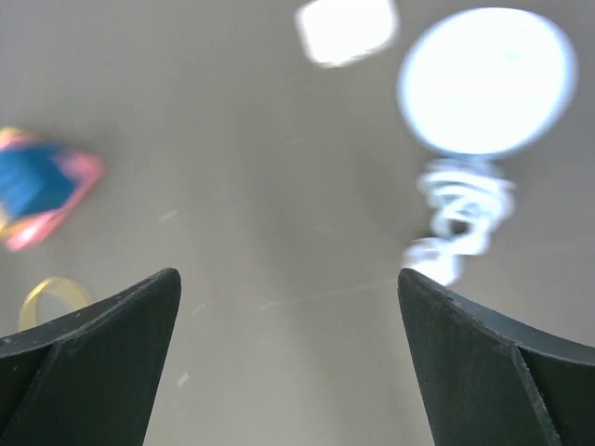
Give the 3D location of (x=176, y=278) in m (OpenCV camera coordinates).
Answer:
(-0.048, 0.021, 0.144)

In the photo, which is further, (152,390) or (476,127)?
(476,127)

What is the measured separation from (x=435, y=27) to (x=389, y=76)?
0.048 metres

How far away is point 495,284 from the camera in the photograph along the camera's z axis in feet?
0.915

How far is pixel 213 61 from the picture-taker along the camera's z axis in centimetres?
35.8

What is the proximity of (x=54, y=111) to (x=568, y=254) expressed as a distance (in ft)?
1.829

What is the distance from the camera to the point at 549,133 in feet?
0.849

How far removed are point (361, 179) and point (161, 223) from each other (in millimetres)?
224

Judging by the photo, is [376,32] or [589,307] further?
[376,32]

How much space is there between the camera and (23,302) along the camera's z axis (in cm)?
49.9

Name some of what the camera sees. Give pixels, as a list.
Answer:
- pale coiled cable [460, 209]

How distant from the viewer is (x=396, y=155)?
0.983ft

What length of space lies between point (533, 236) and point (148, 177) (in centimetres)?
36.9

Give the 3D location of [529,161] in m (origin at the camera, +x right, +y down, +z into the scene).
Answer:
(0.170, -0.048, 0.265)

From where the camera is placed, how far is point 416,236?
0.298 m

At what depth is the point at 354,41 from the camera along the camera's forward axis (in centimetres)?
29.6

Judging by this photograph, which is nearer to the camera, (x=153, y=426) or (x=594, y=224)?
(x=594, y=224)

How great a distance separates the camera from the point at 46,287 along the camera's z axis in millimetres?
479
